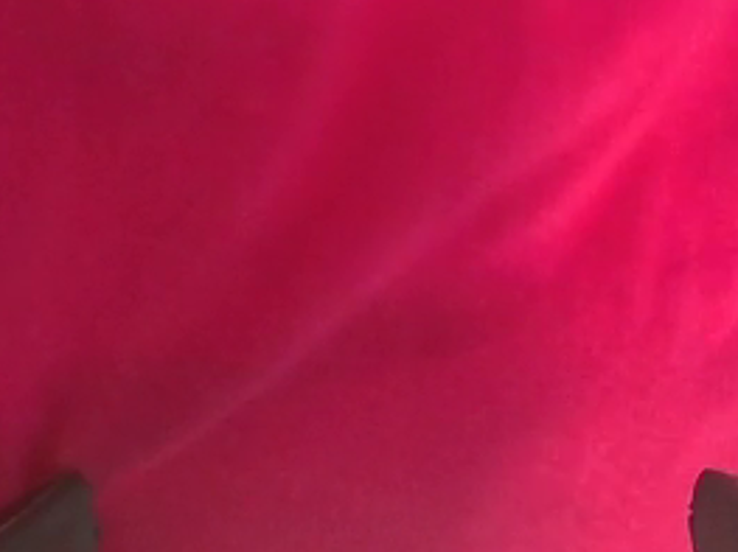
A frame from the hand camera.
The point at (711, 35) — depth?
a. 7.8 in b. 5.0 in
a
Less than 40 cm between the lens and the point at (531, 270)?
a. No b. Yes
b
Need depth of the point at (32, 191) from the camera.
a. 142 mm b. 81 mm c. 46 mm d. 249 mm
a
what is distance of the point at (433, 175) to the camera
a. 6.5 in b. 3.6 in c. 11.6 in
a
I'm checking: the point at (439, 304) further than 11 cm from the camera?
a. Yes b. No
a
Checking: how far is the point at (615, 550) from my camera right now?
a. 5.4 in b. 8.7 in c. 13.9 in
b
